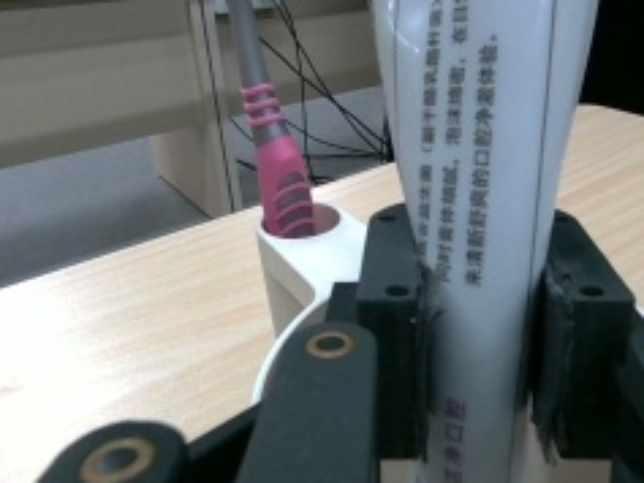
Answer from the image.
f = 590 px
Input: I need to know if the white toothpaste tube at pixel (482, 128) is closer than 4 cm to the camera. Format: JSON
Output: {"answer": false}
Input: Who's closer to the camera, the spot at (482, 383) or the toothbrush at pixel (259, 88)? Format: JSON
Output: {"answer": "spot at (482, 383)"}
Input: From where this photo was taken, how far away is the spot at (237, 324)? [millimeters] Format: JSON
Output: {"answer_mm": 273}
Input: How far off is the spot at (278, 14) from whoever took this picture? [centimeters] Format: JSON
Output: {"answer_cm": 121.5}
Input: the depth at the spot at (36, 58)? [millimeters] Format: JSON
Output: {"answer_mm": 1059}
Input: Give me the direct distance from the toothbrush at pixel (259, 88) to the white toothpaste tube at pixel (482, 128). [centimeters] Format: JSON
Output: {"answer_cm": 7.8}
